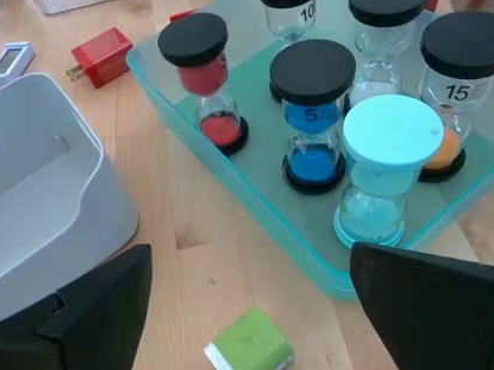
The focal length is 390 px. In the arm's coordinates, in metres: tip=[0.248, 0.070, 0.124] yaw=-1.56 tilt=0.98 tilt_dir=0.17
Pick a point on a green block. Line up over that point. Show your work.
Green block: pixel (248, 350)
Spot straight below the gripper: (288, 351)
Error right in the picture ~ -0.021 m
Error up in the picture ~ 0.001 m
Picture right, in the arm's axes = (cos(yaw), sin(yaw)) = (cos(-1.56), sin(-1.56)) = (0.011, -1.000)
Picture up, in the arm's axes = (-sin(yaw), cos(yaw)) = (1.000, 0.011)
Move = error right * picture right + error up * picture up = -0.021 * (0.011, -1.000) + 0.001 * (1.000, 0.011) = (0.001, 0.021) m
New position = tip + move = (0.248, 0.070) + (0.001, 0.021) = (0.249, 0.091) m
Distance to move = sqrt(0.001**2 + 0.021**2) = 0.021 m
Lined up before the move (within 0.02 m)? 0.021 >= 0.02, so no
